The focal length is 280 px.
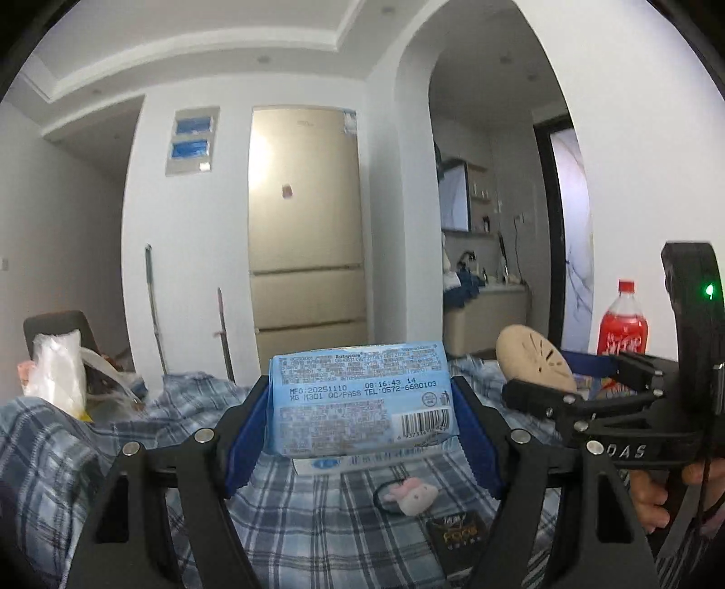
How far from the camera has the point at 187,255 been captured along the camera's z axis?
4.723ft

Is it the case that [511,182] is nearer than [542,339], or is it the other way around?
[542,339]

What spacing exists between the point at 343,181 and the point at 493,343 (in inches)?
54.56

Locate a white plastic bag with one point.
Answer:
(57, 367)

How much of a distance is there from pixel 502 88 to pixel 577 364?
7.327 ft

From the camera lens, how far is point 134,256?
1305 mm

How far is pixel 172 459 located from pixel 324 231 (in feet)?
3.997

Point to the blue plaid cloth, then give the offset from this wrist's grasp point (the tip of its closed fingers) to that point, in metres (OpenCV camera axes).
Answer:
(317, 508), offset (-0.045, 0.167, 0.091)

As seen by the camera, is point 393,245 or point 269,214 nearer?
point 269,214

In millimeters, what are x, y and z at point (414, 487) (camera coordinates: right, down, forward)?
(50, 175, 223)

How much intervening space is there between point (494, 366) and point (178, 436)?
0.558 metres

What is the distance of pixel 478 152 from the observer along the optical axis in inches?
80.65

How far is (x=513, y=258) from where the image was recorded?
6.867 feet

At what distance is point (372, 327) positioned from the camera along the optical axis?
1924 millimetres

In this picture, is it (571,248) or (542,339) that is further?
(571,248)

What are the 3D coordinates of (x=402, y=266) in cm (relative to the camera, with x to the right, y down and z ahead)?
(21.8, -21.3, 149.4)

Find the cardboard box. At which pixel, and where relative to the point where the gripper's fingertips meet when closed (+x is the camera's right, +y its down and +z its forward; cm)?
(363, 462), offset (0.1, 14.4, 15.1)

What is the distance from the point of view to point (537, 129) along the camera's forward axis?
158.6 cm

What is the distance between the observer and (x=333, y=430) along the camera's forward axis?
0.316 ft

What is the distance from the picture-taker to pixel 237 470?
0.221 feet
